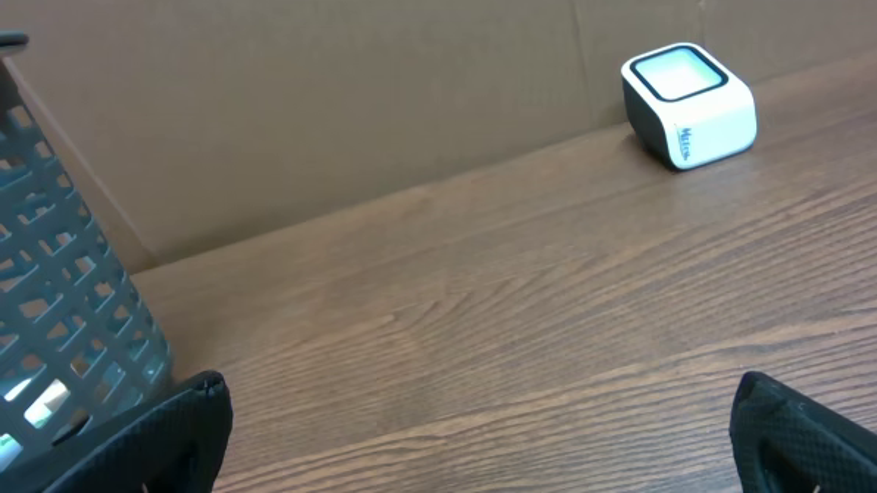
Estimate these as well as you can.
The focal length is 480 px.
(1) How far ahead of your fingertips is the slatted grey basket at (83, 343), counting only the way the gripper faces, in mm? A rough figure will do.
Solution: 163 millimeters
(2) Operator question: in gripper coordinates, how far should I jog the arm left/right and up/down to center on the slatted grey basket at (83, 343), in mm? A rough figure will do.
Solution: left: 244 millimeters and down: 123 millimeters
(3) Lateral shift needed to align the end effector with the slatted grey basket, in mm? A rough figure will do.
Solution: left: 244 millimeters
